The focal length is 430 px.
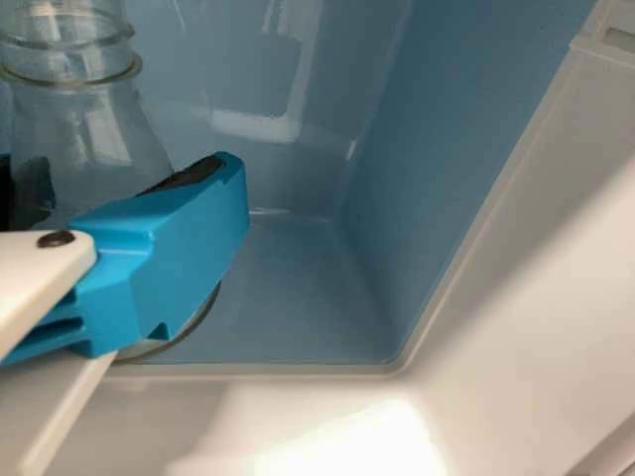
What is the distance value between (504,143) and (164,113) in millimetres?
177

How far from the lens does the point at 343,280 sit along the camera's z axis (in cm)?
25.9

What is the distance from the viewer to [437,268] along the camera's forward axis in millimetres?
191

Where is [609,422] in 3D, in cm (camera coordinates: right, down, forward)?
(8.1, 5.0, 11.9)

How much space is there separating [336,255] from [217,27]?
145 mm

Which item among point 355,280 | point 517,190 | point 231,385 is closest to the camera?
point 517,190

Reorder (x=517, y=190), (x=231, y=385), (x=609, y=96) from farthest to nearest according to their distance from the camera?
(x=231, y=385) → (x=517, y=190) → (x=609, y=96)

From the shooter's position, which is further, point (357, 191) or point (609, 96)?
point (357, 191)

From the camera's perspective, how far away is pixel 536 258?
14.5 cm

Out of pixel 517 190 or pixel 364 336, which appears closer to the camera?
pixel 517 190

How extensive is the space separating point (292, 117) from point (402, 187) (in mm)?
82

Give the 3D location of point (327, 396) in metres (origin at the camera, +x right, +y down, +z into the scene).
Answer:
(0.006, 0.070, 0.192)

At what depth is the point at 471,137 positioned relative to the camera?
0.583 ft

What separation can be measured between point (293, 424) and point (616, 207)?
0.137 meters

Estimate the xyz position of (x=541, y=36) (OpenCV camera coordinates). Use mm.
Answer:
(77, -69, 149)

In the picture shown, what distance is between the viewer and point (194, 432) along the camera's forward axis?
164mm

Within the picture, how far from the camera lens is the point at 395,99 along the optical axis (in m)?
0.239

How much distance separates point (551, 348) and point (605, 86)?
0.080 metres

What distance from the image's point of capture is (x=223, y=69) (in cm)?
23.4

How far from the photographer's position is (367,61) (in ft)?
0.806

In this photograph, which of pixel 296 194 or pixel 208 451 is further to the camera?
pixel 296 194

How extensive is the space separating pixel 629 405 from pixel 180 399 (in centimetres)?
15.0

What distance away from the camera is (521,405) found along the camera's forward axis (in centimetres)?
14.7
